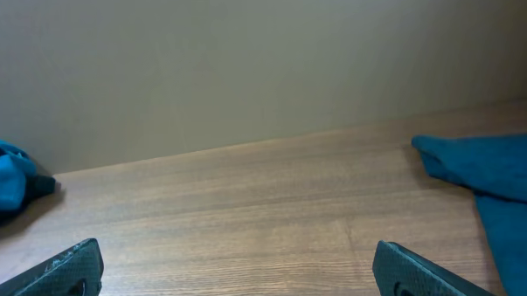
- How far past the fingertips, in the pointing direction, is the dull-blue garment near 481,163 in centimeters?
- 23.2 cm ahead.
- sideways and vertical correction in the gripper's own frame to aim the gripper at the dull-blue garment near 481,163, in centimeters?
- Shift 28.4 cm to the right and 8.4 cm down.
